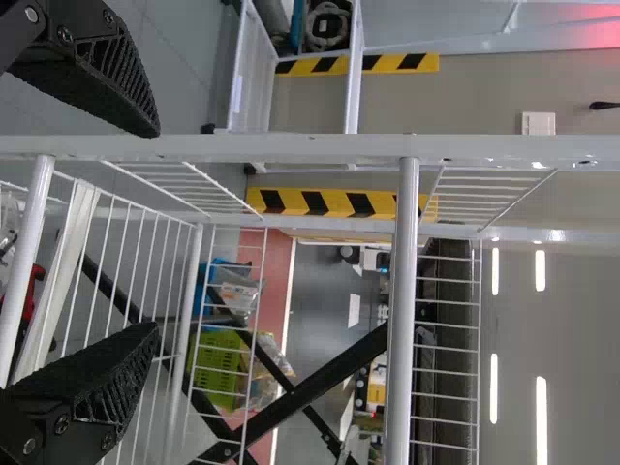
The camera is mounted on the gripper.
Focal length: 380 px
Comparing the spot at column 404, row 192 with the spot at column 455, row 342, the object at greater depth is the spot at column 455, row 342.
Checking the spot at column 398, row 409 against the spot at column 280, row 121, the one with less depth is the spot at column 398, row 409.
Between the spot at column 239, row 74 and the spot at column 402, row 190, the one that lies farther from the camera is the spot at column 239, row 74.
The real-world distance between the spot at column 280, row 121 and the spot at column 455, row 342 is approximately 139.8 cm.
